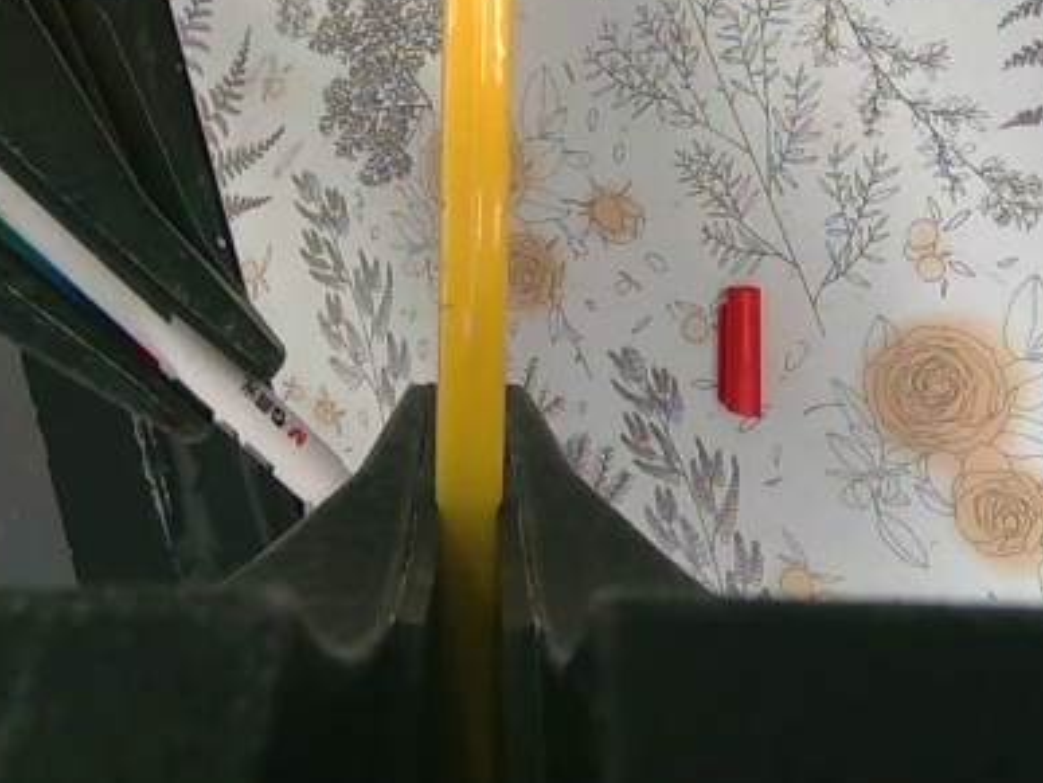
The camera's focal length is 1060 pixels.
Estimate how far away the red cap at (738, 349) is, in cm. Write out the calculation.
True span ≈ 4.2 cm
Edge pixels: (737, 286), (740, 415)
Span in the image = √((740 - 737)² + (415 - 286)²) = 129 px
Depth = focal length · true span / span in the image = 1060 · 4.2 / 129 = 34.5 cm
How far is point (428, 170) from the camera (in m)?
0.391
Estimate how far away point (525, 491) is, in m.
0.103
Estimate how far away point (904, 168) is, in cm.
32.9
